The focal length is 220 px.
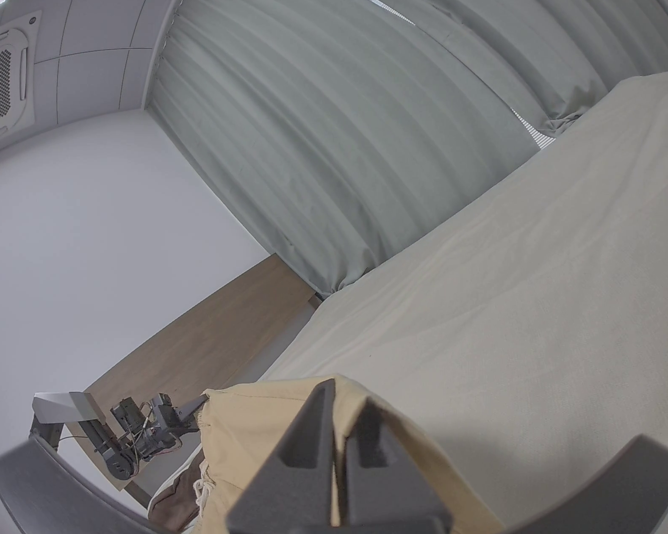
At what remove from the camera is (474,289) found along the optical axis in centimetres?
34.7

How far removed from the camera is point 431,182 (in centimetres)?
86.6

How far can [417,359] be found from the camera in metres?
0.319

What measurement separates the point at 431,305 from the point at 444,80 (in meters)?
0.855

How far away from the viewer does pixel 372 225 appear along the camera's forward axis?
112.2 centimetres

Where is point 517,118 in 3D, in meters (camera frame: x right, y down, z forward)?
(0.697, -0.565, 0.577)

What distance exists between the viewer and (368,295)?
2.742 ft

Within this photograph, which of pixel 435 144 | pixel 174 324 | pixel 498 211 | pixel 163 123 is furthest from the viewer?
pixel 163 123

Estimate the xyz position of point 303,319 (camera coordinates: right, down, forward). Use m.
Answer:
(-0.188, 0.327, 1.349)

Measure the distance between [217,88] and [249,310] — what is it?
142.3 cm

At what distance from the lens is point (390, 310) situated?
0.554m

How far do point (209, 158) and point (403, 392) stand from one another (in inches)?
68.42

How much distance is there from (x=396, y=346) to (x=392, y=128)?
2.819ft

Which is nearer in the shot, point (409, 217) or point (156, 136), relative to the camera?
point (409, 217)

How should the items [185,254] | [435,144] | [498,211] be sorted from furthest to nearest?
[185,254], [435,144], [498,211]

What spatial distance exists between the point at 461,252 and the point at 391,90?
731 mm

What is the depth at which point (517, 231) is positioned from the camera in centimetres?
36.2

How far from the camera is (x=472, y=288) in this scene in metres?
0.354

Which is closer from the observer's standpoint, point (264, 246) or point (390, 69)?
point (390, 69)

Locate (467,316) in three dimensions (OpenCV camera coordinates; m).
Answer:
(0.207, 0.077, 0.304)

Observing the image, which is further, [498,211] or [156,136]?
[156,136]

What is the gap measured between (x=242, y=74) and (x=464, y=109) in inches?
47.06

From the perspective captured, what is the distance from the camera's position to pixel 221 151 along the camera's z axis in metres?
1.286
